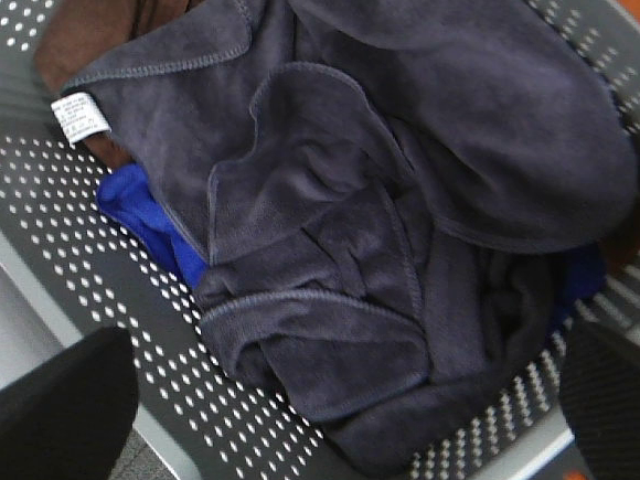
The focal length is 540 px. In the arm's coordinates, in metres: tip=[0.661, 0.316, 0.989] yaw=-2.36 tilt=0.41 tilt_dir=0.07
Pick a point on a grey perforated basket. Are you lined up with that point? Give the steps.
Grey perforated basket: at (238, 449)
Spot straight below the gripper: (448, 248)
Error right in the picture ≈ -0.091 m
Error up in the picture ≈ -0.096 m
Picture right, in the arm's axes = (cos(yaw), sin(yaw)) = (cos(-2.36), sin(-2.36)) = (-0.710, -0.704)
Picture up, in the arm's axes = (-sin(yaw), cos(yaw)) = (0.704, -0.710)
Move = error right · picture right + error up · picture up = -0.091 · (-0.710, -0.704) + (-0.096) · (0.704, -0.710) = (-0.003, 0.132) m
New position = tip + move = (0.661, 0.316) + (-0.003, 0.132) = (0.658, 0.448) m
Length of the move = √((-0.003)² + 0.132²) = 0.132 m
Lined up (within 0.02 m)? 0.132 ≥ 0.02, so no
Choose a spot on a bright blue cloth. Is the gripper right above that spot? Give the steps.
Bright blue cloth: at (124, 198)
Spot straight below the gripper: (448, 248)
Error right in the picture ≈ -0.203 m
Error up in the picture ≈ 0.021 m
Picture right, in the arm's axes = (cos(yaw), sin(yaw)) = (cos(-2.36), sin(-2.36)) = (-0.710, -0.704)
Picture up, in the arm's axes = (-sin(yaw), cos(yaw)) = (0.704, -0.710)
Move = error right · picture right + error up · picture up = -0.203 · (-0.710, -0.704) + 0.021 · (0.704, -0.710) = (0.159, 0.128) m
New position = tip + move = (0.661, 0.316) + (0.159, 0.128) = (0.820, 0.444) m
Length of the move = √(0.159² + 0.128²) = 0.204 m
Lined up (within 0.02 m)? 0.204 ≥ 0.02, so no
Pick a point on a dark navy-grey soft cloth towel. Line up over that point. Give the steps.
Dark navy-grey soft cloth towel: at (374, 151)
Spot straight below the gripper: (448, 248)
Error right in the picture ≈ -0.048 m
Error up in the picture ≈ 0.053 m
Picture right, in the arm's axes = (cos(yaw), sin(yaw)) = (cos(-2.36), sin(-2.36)) = (-0.710, -0.704)
Picture up, in the arm's axes = (-sin(yaw), cos(yaw)) = (0.704, -0.710)
Move = error right · picture right + error up · picture up = -0.048 · (-0.710, -0.704) + 0.053 · (0.704, -0.710) = (0.071, -0.004) m
New position = tip + move = (0.661, 0.316) + (0.071, -0.004) = (0.732, 0.312) m
Length of the move = √(0.071² + (-0.004)²) = 0.071 m
Lined up before the move (within 0.02 m)? 0.071 ≥ 0.02, so no
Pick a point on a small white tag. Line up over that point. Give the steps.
Small white tag: at (80, 117)
Spot straight below the gripper: (448, 248)
Error right in the picture ≈ -0.229 m
Error up in the picture ≈ 0.071 m
Picture right, in the arm's axes = (cos(yaw), sin(yaw)) = (cos(-2.36), sin(-2.36)) = (-0.710, -0.704)
Picture up, in the arm's axes = (-sin(yaw), cos(yaw)) = (0.704, -0.710)
Move = error right · picture right + error up · picture up = -0.229 · (-0.710, -0.704) + 0.071 · (0.704, -0.710) = (0.213, 0.111) m
New position = tip + move = (0.661, 0.316) + (0.213, 0.111) = (0.874, 0.427) m
Length of the move = √(0.213² + 0.111²) = 0.240 m
Lined up before the move (within 0.02 m)? 0.240 ≥ 0.02, so no
